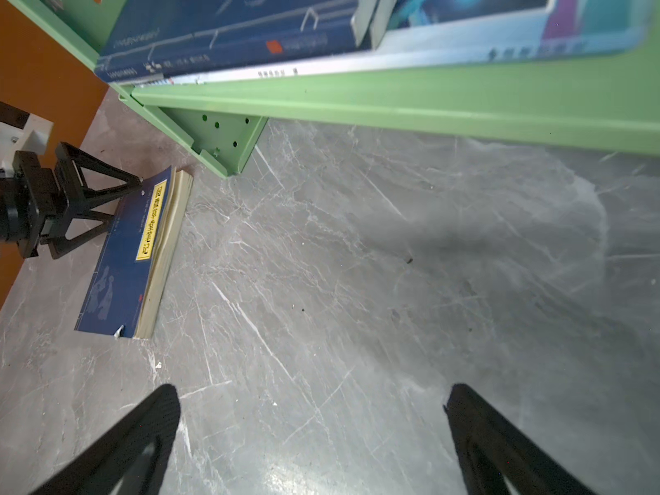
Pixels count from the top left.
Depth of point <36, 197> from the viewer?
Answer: 23.7 cm from the camera.
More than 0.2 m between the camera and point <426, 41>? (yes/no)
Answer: No.
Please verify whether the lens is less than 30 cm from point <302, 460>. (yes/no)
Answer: Yes.
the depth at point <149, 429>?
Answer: About 7.6 cm from the camera.
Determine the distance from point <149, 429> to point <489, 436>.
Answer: Around 9.3 cm, point to point.
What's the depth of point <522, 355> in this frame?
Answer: Roughly 17.3 cm.
